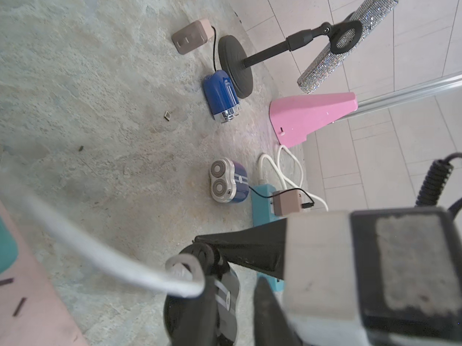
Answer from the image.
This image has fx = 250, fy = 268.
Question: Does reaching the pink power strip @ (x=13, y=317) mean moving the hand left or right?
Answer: left

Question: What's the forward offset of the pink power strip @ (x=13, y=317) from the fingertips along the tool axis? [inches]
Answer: 0.5

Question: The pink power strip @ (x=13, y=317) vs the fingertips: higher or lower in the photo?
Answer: lower

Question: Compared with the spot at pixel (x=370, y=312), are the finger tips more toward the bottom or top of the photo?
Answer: top

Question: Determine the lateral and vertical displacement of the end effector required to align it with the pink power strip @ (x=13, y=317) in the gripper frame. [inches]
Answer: left: 4.5 and down: 1.7

